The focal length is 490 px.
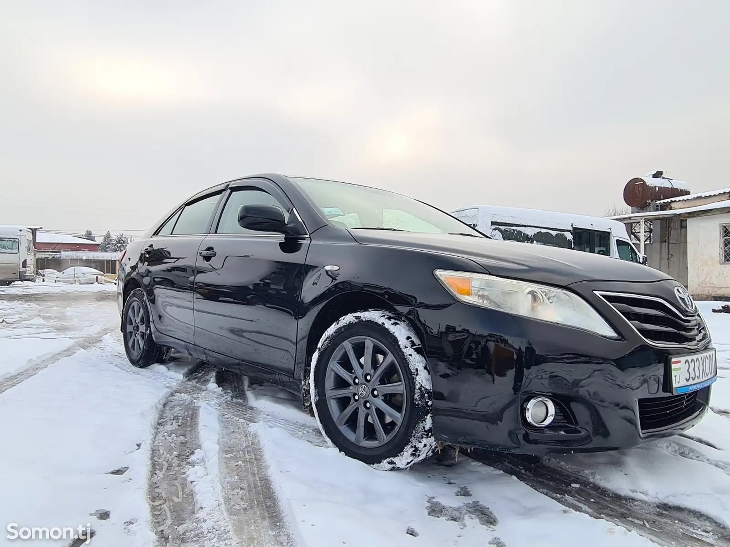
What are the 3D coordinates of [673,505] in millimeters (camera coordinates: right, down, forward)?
(1236, 932, 1960)

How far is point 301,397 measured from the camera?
8.89 ft

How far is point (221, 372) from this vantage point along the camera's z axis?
4.14m

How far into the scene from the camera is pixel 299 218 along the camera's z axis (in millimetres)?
2820

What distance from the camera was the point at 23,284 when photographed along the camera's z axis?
66.4 ft

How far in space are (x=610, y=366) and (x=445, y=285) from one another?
69 cm

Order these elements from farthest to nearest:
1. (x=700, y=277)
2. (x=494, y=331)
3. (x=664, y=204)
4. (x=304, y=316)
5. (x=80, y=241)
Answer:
(x=80, y=241)
(x=664, y=204)
(x=700, y=277)
(x=304, y=316)
(x=494, y=331)

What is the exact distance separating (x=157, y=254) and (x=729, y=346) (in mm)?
6554

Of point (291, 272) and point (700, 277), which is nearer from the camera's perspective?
point (291, 272)

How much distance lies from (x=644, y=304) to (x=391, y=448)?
123 cm

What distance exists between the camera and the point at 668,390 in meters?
1.93

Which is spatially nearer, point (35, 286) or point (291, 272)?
point (291, 272)

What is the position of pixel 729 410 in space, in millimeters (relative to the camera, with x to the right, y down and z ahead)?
(2360, 884, 3162)

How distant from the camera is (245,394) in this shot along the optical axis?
3418mm

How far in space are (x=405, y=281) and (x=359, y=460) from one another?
838 mm

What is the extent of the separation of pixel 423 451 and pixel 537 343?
0.65 meters

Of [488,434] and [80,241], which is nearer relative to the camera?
[488,434]

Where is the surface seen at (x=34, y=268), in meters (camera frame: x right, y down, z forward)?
(-15.45, -0.25, 22.84)

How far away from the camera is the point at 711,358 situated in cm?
222

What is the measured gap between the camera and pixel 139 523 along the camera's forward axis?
1.75 metres

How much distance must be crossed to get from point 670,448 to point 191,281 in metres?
3.07

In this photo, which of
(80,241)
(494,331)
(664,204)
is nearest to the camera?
(494,331)

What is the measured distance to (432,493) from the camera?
2.00 metres
